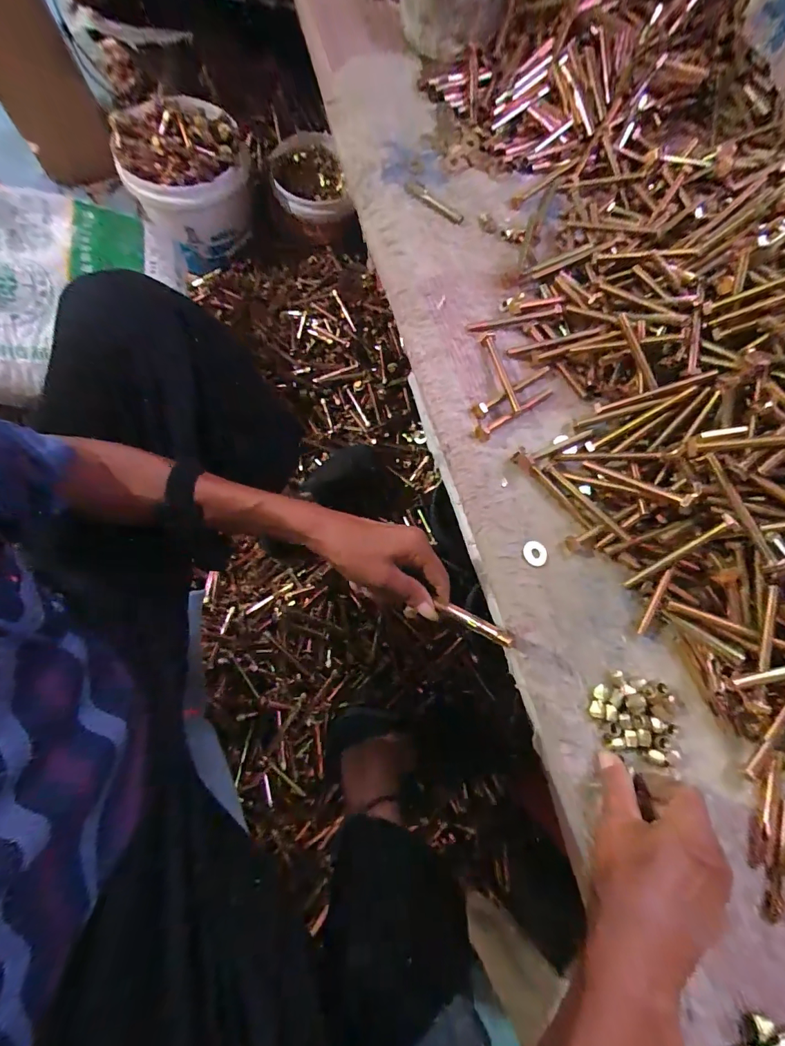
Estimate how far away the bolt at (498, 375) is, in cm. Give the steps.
Opposite edges: (485, 334), (516, 416)
Physical size ≈ 9.3 cm
Apparent size = sqrt((516 - 485)^2 + (416 - 334)^2) = 88 px
Focal length ≈ 430 px
Depth = focal length * physical size / apparent size = 430 * 9.3 / 88 = 45.4 cm
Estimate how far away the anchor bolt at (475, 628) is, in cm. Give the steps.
Opposite edges: (435, 604), (513, 643)
Physical size ≈ 7.4 cm
Apparent size = sqrt((513 - 435)^2 + (643 - 604)^2) = 87 px
Depth = focal length * physical size / apparent size = 430 * 7.4 / 87 = 36.6 cm
